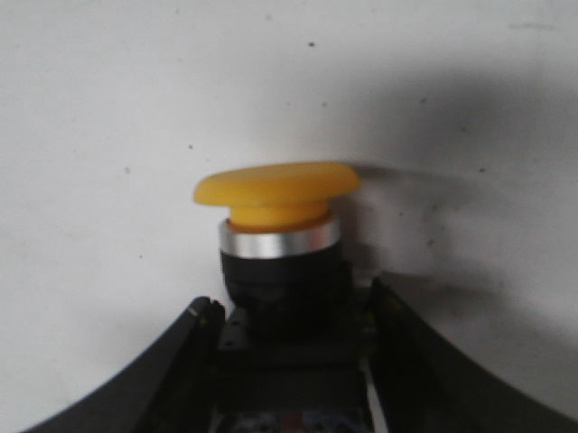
[request] How far from the camera would you say the button near (278, 236) is? Roughly is fine. Write numbers in words.
[reply] Ninety-two millimetres
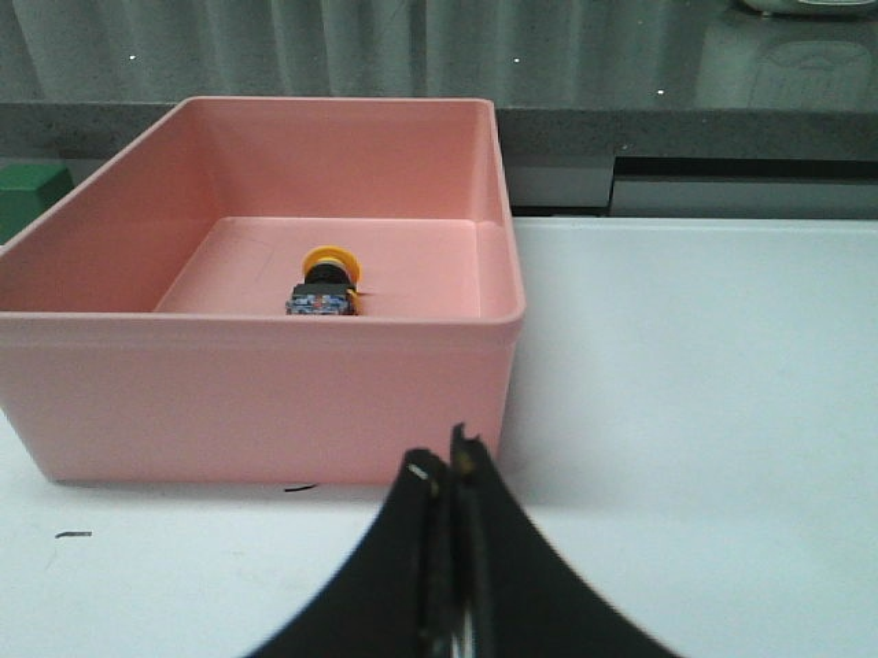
[request] How far from the camera would you say the button near (325, 281) is? Roughly is fine. Write numbers in words.
[reply] Four hundred thirty-three millimetres
